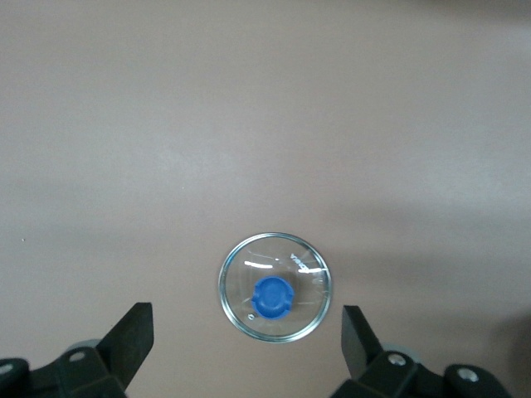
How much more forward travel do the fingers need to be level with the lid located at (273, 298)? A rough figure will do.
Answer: It's 0.27 meters.
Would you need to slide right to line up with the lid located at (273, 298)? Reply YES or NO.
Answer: YES
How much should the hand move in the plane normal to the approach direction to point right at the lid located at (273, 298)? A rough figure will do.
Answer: You'd move 0.02 meters right and 0.09 meters down.
